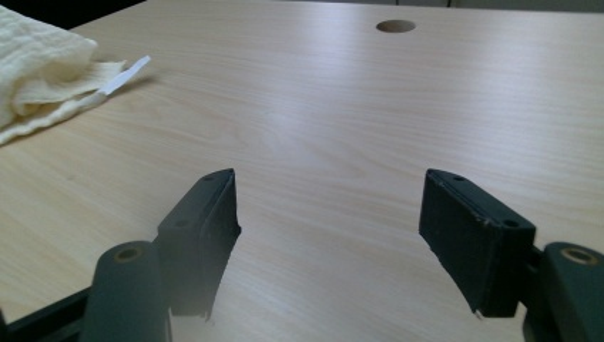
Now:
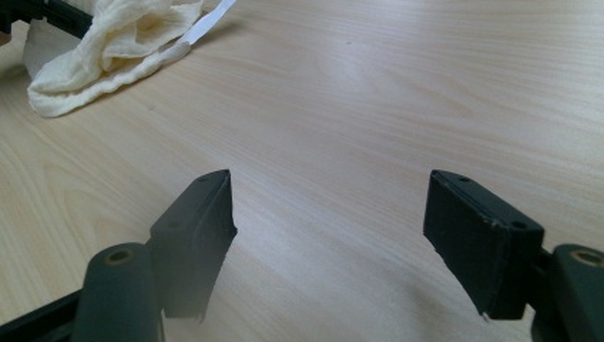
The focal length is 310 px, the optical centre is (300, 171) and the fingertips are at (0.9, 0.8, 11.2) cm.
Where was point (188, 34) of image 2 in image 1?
[105, 86]
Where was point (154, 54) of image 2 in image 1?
[70, 101]
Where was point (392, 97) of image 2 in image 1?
[301, 162]
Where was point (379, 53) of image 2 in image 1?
[289, 122]
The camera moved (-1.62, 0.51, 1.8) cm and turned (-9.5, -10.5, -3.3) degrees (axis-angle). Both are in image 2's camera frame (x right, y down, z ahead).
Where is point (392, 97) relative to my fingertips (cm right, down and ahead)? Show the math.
Same point in image 1: (301, 162)
Lens distortion: small
Without the rotation = (301, 162) rotated by (9.5, 10.5, 3.3) degrees = (361, 111)
Parallax in x = 361 - 392 = -31 px
Pixels from centre = 361 - 300 = 61 px
Depth = (focal length × move right - pixels from centre × move ahead) / parallax = (310 × (-1.62) - 61 × 1.8) / (-31) = (-502.2 - 109.8) / (-31) = -612 / (-31) = 19.7 cm
Right of the camera = (x - centre x) × depth / focal length = (392 - 300) × 19.7 / 310 = 5.8 cm
Down from the camera = (y - centre y) × depth / focal length = (97 - 171) × 19.7 / 310 = -4.7 cm
From the fingertips = (right, down, depth) - fingertips = (5.8, -4.7, 19.7) - (0.9, 0.8, 11.2) = (4.9, -5.5, 8.5) cm
Between the fingers? no
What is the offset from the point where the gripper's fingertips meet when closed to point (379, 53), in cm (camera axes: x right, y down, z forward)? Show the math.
Same point in image 1: (289, 122)
Lens distortion: small
Without the rotation = (289, 122) rotated by (9.5, 10.5, 3.3) degrees = (352, 67)
Parallax in x = 352 - 379 = -27 px
Pixels from centre = 352 - 300 = 52 px
Depth = (focal length × move right - pixels from centre × move ahead) / parallax = (310 × (-1.62) - 52 × 1.8) / (-27) = (-502.2 - 93.6) / (-27) = -595.8 / (-27) = 22.1 cm
Right of the camera = (x - centre x) × depth / focal length = (379 - 300) × 22.1 / 310 = 5.6 cm
Down from the camera = (y - centre y) × depth / focal length = (53 - 171) × 22.1 / 310 = -8.4 cm
From the fingertips = (right, down, depth) - fingertips = (5.6, -8.4, 22.1) - (0.9, 0.8, 11.2) = (4.7, -9.2, 10.9) cm
Between the fingers? no
